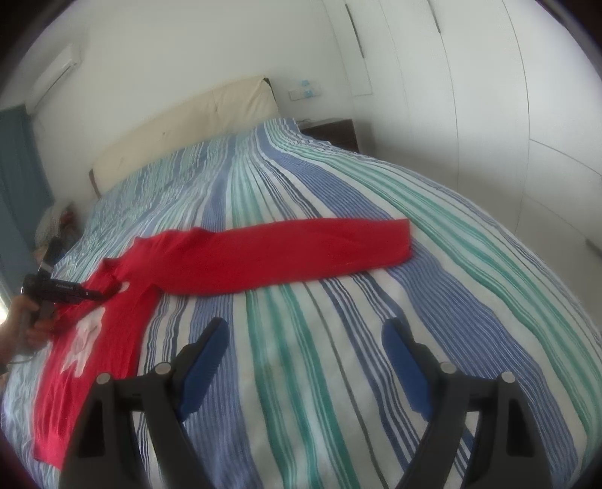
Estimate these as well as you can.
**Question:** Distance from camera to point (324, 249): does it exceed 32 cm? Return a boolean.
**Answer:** False

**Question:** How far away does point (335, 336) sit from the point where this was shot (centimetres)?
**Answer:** Roughly 17.4 cm from the viewpoint.

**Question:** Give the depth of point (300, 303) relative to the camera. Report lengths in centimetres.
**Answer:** Close to 21.0 cm.

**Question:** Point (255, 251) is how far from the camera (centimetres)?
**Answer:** 28.7 cm, roughly.

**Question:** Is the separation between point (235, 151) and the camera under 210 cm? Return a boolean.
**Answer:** True

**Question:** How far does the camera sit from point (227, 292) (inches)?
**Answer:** That's 9.9 in.

